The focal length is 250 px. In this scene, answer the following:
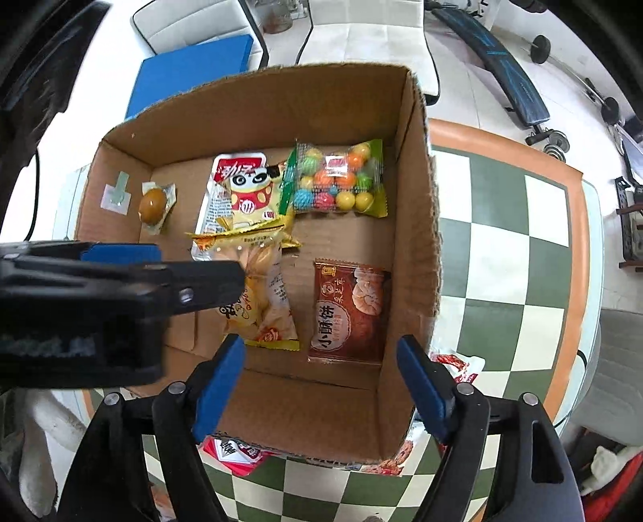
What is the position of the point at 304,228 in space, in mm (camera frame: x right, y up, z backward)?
(-17, 39, -227)

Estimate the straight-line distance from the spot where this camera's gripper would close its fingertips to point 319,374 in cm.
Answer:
10.8

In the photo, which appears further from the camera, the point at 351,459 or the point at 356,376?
the point at 356,376

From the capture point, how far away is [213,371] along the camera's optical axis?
82 mm

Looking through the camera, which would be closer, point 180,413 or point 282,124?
point 180,413

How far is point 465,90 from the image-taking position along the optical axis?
0.846 metres

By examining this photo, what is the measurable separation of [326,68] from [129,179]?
0.897 ft

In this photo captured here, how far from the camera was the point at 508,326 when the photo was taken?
0.200m

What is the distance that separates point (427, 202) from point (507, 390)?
0.791 feet

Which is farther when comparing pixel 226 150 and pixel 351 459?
pixel 226 150

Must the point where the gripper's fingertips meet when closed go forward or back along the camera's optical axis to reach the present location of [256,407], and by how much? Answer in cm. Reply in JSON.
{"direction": "forward", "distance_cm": 4.0}

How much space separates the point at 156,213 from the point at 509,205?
40.0 centimetres

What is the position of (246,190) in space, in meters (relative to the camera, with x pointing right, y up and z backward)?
(-0.066, 0.071, -0.202)

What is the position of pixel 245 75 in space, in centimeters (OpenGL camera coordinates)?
(-5.6, 14.1, -13.0)

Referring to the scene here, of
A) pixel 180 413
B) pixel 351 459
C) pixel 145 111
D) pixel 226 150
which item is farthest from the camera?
pixel 226 150

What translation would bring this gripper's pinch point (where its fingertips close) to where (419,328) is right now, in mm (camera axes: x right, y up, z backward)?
(50, 6, 6)

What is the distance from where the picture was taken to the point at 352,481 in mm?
220

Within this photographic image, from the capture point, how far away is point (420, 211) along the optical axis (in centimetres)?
13.1

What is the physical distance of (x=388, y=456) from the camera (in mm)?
113

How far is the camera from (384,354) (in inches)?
8.11

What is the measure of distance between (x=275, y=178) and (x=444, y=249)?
170mm

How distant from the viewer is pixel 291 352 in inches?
8.80

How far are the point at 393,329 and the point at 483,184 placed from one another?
6.97 inches

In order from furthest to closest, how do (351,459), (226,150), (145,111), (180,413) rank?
1. (226,150)
2. (145,111)
3. (351,459)
4. (180,413)

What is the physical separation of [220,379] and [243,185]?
0.170 meters

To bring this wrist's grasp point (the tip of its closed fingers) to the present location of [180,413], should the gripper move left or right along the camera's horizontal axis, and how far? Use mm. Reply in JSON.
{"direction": "left", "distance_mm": 45}

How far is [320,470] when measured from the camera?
226 millimetres
